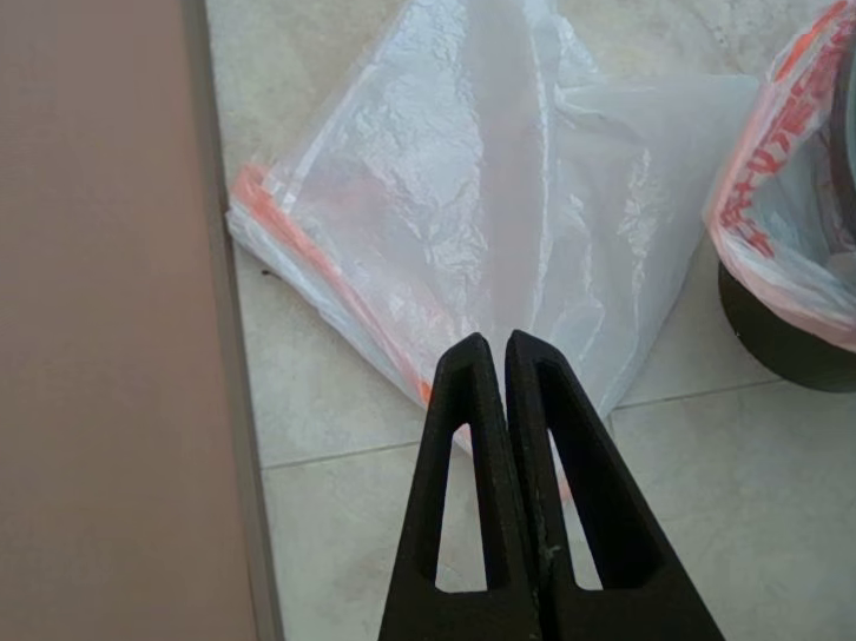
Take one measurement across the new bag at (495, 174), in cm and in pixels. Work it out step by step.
True size ≈ 36.0 cm
Edge pixels: (381, 373), (576, 34)
Size in pixels = √((576 − 381)² + (373 − 34)²) = 391 px
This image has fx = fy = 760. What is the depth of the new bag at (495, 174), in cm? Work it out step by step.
Distance = focal length × true size ÷ size in pixels = 760 × 36.0 ÷ 391 = 70.0 cm
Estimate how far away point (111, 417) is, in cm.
42.8
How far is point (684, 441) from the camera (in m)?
0.645
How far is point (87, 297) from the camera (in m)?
0.429
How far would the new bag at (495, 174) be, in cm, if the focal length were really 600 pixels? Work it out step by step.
Distance = focal length × true size ÷ size in pixels = 600 × 36.0 ÷ 391 = 55.2 cm
